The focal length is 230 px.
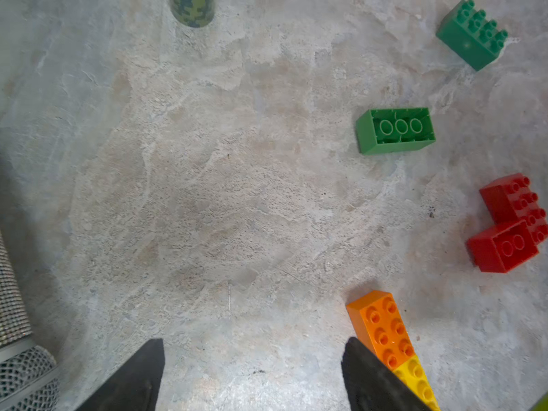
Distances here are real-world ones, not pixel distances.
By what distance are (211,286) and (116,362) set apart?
0.245 feet

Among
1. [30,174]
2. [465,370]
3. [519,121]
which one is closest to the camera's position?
[30,174]

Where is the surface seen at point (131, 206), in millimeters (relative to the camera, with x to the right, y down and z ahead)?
(-105, 1, 160)

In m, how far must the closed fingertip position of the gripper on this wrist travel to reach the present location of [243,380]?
0.093

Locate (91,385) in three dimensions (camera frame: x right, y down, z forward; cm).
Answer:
(-11.7, 10.8, 13.3)

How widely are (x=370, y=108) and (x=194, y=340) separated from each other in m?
0.246

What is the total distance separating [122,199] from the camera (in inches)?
6.28

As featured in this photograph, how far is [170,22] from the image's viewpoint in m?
0.196

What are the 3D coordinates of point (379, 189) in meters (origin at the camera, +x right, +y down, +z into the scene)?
(0.096, -0.013, 0.222)

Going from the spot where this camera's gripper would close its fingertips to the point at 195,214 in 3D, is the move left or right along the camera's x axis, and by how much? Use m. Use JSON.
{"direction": "left", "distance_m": 0.052}

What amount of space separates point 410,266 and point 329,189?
3.89 inches

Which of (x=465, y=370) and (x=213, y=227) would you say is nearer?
(x=213, y=227)

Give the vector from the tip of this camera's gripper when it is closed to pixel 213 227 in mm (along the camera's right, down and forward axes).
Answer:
(-39, -38, 81)

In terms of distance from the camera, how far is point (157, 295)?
0.505 ft

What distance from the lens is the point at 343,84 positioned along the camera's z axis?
23.3 cm

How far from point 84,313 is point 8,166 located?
109mm

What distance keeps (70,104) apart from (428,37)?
353mm

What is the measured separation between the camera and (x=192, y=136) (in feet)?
0.600

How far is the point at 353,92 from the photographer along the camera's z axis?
0.234 metres

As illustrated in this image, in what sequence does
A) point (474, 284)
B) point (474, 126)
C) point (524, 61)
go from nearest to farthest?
point (474, 284) → point (474, 126) → point (524, 61)

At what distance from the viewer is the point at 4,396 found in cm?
9.1

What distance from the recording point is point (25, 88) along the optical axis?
0.509 ft

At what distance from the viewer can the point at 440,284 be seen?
223 millimetres

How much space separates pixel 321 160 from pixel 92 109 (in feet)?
0.614

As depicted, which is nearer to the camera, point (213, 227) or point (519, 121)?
point (213, 227)

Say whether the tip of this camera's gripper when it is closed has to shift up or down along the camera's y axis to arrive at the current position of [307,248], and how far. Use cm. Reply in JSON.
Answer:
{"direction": "up", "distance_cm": 2.0}

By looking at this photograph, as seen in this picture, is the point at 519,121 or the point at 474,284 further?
the point at 519,121
